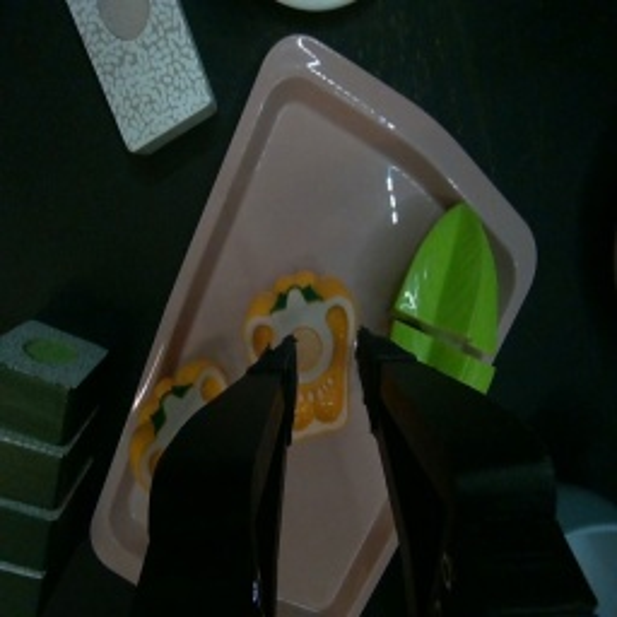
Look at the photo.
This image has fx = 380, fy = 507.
From the viewpoint of this photo, the green wedge at pixel (451,300) is 16.2 centimeters away.
From where the picture was taken, the pink tray at pixel (336,194) is about 18.3 centimeters away.
For the spot at pixel (565,456) versus the green blocks at pixel (49,410), the deeper object is the spot at pixel (565,456).
Seen from the camera, the spot at pixel (514,83) lies at a depth of 18.3 centimeters.
Given the spot at pixel (237,519) and the spot at pixel (234,71), the farther one from the lens is the spot at pixel (234,71).
With the spot at pixel (459,584) set to zero depth, the spot at pixel (49,104) sits at 9.7 centimeters.
The z-distance from the camera to the spot at pixel (75,345) is 17.1 centimeters.
A straight line from the green blocks at pixel (49,410) to the pink tray at pixel (336,194) would be 14.2 centimeters long.
